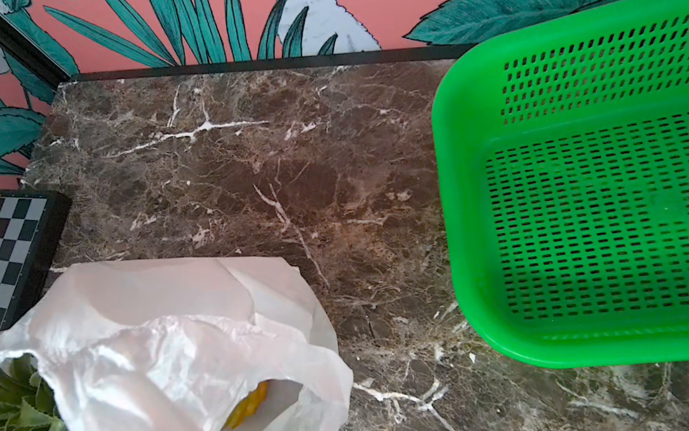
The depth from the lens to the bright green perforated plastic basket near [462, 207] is 0.33m.
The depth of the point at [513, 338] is 0.28m.
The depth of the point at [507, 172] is 0.43m.
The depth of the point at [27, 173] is 0.64m.
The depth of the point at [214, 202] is 0.52m.
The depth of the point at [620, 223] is 0.38m.
